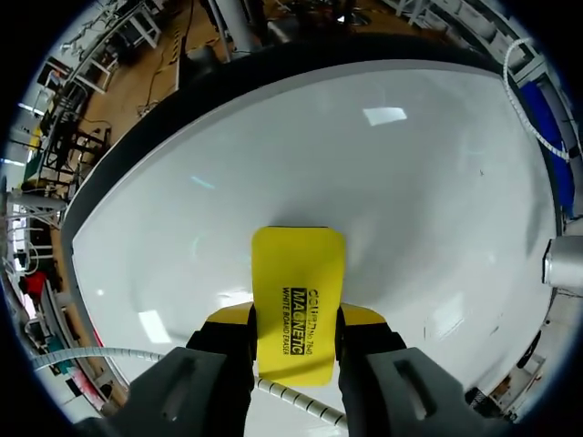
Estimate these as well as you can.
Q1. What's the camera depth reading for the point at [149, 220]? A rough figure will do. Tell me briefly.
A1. The point at [149, 220] sits about 0.13 m away.

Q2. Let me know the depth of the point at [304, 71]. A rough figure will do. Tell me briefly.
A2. It's about 0.13 m away.

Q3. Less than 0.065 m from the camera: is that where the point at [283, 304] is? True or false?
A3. False

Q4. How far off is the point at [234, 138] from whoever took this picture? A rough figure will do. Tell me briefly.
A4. The point at [234, 138] sits about 0.13 m away.

